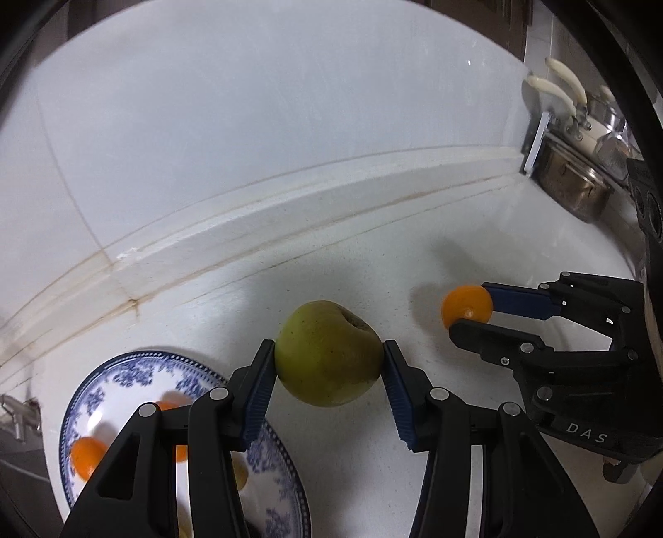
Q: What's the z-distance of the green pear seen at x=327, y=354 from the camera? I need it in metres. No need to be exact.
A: 0.09 m.
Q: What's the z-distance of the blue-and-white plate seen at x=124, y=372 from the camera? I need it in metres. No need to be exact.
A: 0.14 m.
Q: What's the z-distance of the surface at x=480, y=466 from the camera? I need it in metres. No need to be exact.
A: 0.11 m.
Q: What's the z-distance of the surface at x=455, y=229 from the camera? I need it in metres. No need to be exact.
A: 0.27 m.
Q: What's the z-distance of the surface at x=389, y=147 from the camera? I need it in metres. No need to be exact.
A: 0.25 m.
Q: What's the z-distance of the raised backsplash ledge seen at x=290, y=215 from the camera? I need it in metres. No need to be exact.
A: 0.23 m.
